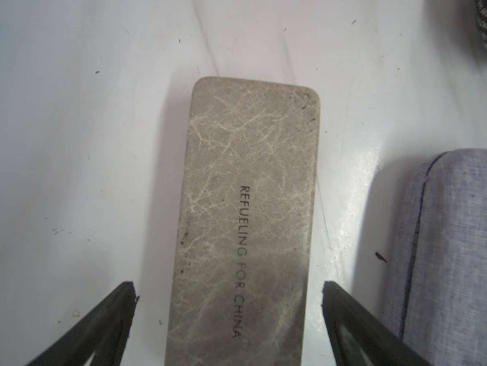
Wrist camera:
**In which lateral direction, left or right, does the grey fabric case at [461, 253] sit relative to the gripper? Return JSON.**
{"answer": "right"}

**Determine the lateral and vertical displacement of the end effector required to align it with the tan eyeglass case at [246, 205] in the gripper's own frame. (Unit: inches) Return JSON. Count right and down as positive.**
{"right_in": 0.3, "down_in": -1.3}

**What vertical offset, in the gripper frame, lies between the grey fabric case at [461, 253] and the gripper's approach axis, in inches? Return JSON. Count down as positive.**
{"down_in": -0.5}

**How far does the hand have to reach forward to get level with the grey fabric case at [461, 253], in inches? Return JSON.**
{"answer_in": 0.4}

**The tan eyeglass case at [246, 205] is how far from the camera, in inches? Return JSON.**
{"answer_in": 3.9}

